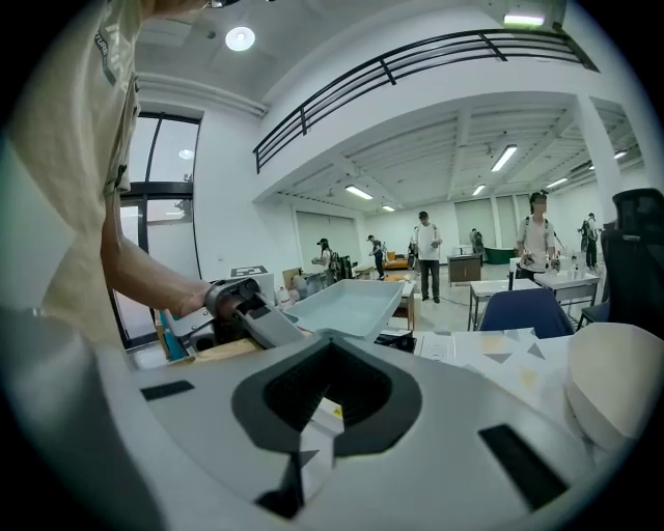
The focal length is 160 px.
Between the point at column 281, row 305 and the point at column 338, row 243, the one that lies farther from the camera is the point at column 338, row 243.
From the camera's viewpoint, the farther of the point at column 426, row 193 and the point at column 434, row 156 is the point at column 426, row 193.
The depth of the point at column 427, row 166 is 2.77 m.
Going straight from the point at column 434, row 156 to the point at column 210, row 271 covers 4.72 m.
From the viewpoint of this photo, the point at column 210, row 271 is 2.43 m away.
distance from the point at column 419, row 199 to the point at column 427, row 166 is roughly 2.42 m
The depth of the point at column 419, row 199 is 4.94 m.
